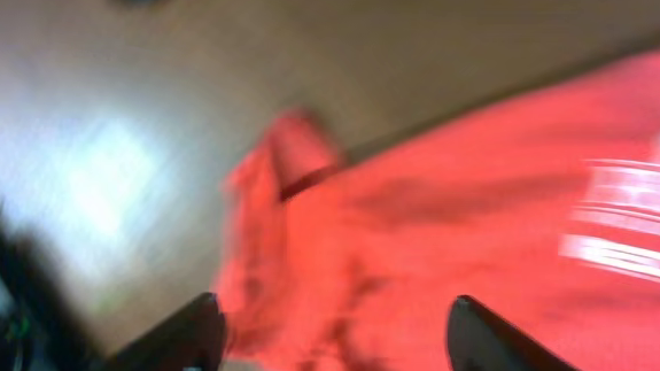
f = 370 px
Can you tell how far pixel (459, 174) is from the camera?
~25 cm.
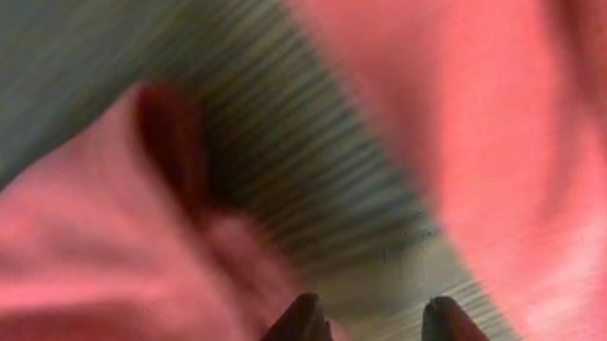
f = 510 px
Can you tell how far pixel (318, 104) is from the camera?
~11 cm.
